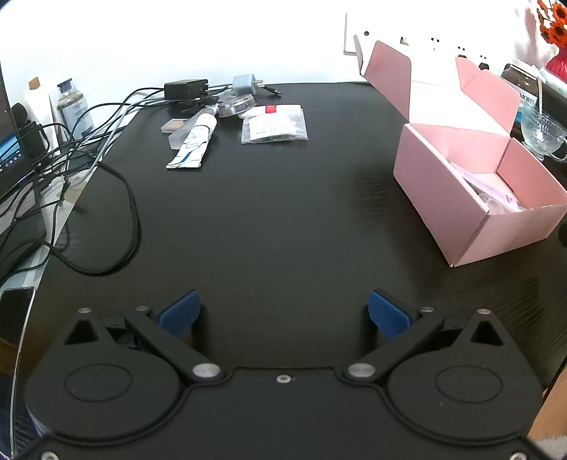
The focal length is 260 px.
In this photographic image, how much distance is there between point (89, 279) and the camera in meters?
0.160

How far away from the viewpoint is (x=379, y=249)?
18.2 cm

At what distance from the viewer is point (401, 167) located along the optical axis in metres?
0.219

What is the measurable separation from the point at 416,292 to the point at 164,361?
0.507 feet

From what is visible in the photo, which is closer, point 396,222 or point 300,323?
point 300,323

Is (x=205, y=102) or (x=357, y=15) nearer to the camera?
(x=205, y=102)

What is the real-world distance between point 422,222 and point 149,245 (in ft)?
0.728

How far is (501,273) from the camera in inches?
6.34

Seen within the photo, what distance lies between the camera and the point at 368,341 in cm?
13.6

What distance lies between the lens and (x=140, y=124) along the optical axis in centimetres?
34.9

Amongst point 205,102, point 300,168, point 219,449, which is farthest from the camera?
point 205,102

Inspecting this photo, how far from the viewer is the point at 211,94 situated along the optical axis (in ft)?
1.353

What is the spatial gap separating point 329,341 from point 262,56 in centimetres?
49.0

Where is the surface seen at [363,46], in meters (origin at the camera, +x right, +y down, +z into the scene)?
(0.088, -0.202, 0.231)

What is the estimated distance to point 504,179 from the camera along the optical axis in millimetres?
241

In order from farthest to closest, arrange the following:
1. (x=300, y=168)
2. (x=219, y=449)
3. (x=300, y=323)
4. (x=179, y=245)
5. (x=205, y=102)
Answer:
(x=205, y=102), (x=300, y=168), (x=179, y=245), (x=300, y=323), (x=219, y=449)

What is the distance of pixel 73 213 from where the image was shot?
0.211 meters

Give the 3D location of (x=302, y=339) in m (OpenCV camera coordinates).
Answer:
(0.010, 0.061, 0.139)

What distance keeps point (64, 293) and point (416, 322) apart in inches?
9.07

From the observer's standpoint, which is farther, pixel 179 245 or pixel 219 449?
pixel 179 245

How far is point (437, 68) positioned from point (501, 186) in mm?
183

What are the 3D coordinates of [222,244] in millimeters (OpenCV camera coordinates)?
(-44, 10, 186)

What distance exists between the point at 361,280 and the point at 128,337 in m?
0.137
